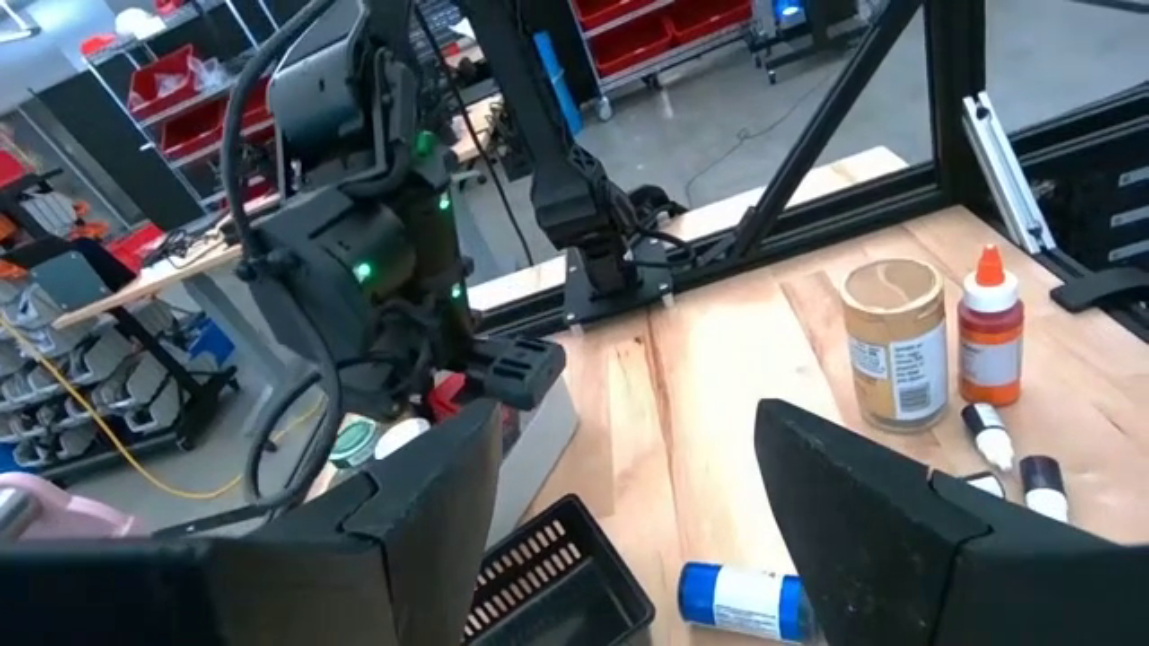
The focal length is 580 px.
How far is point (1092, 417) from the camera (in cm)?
36.4
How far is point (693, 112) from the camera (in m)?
3.700
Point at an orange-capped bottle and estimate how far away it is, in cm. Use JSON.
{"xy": [991, 311], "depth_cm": 35.3}
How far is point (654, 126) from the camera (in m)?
3.756
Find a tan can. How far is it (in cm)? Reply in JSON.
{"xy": [894, 288], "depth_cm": 36.8}
